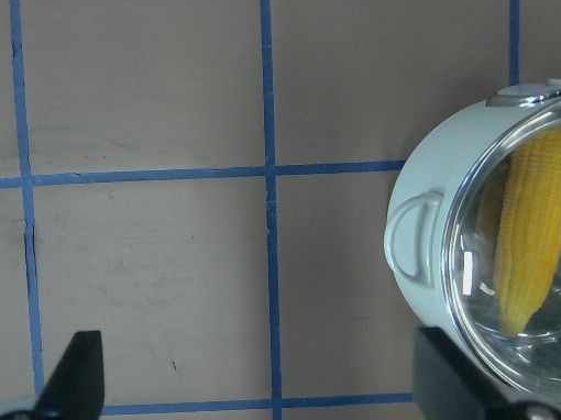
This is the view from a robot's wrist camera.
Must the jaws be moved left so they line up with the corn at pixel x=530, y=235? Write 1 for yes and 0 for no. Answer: 0
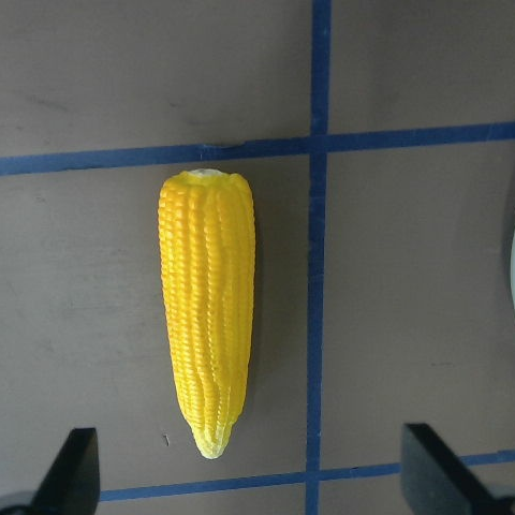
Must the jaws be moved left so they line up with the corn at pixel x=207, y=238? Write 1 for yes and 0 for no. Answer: 1
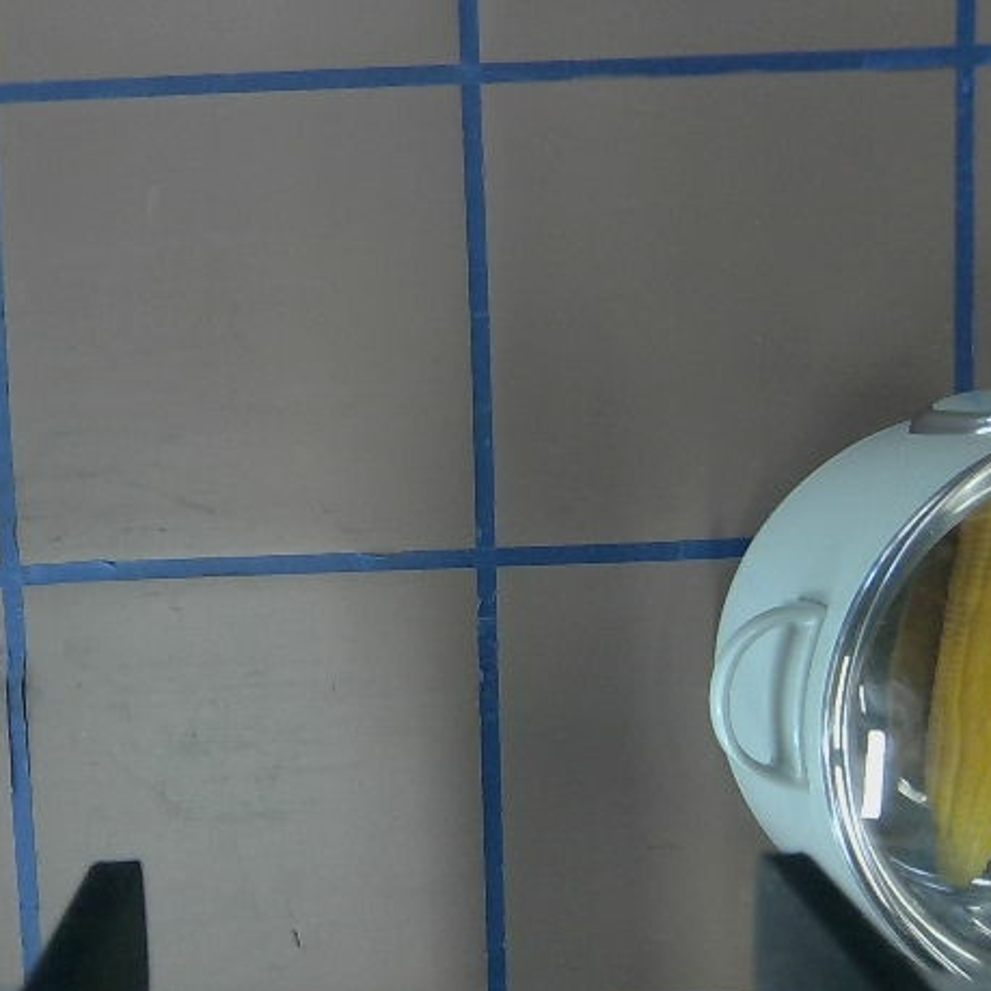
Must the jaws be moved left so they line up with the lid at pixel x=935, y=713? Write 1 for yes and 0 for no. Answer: 0
